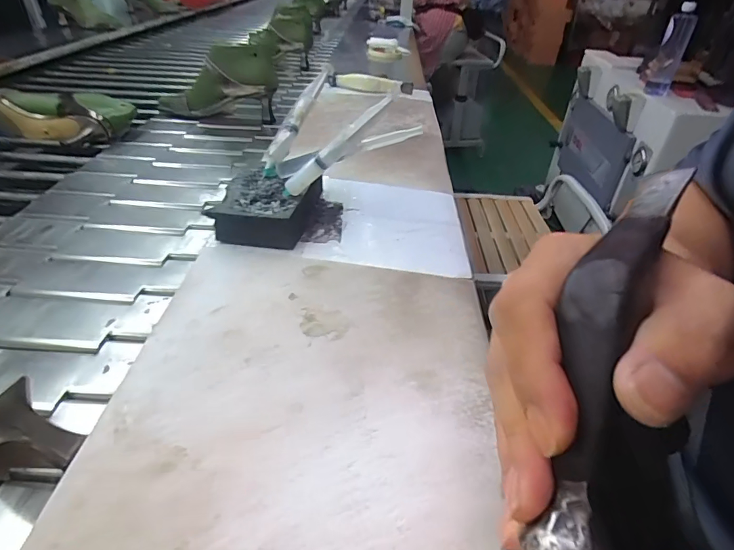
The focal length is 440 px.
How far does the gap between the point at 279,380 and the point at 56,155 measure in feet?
2.14

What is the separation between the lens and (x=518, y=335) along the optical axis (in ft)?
0.49

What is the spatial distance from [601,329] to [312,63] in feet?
4.55

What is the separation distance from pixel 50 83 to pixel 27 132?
43.8 centimetres

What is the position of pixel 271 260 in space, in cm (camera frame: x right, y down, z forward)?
(-8.7, -1.3, 40.3)

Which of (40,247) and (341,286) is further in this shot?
(40,247)

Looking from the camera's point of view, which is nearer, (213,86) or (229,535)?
(229,535)

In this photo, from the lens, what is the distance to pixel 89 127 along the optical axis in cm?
72.4

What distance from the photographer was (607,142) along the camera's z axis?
1559 mm

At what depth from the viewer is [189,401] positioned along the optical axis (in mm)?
278

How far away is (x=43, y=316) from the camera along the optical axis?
41.1cm

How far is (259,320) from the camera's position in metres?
0.34

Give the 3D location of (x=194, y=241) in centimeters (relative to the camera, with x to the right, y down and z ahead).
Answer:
(-20.2, -4.0, 52.1)

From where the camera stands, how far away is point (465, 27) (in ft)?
7.42

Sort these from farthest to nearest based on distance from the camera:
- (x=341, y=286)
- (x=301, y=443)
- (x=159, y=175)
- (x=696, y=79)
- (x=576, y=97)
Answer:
(x=576, y=97) → (x=696, y=79) → (x=159, y=175) → (x=341, y=286) → (x=301, y=443)

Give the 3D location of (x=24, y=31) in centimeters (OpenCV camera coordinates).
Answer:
(-125.7, -89.3, 163.0)

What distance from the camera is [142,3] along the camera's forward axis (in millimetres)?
1942

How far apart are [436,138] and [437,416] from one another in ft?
1.63

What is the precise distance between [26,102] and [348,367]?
2.620 feet

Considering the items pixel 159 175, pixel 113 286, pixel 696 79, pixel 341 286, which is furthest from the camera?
pixel 696 79

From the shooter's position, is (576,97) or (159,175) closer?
(159,175)

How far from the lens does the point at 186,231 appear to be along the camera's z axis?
538 mm

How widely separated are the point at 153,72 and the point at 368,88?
3.357 feet
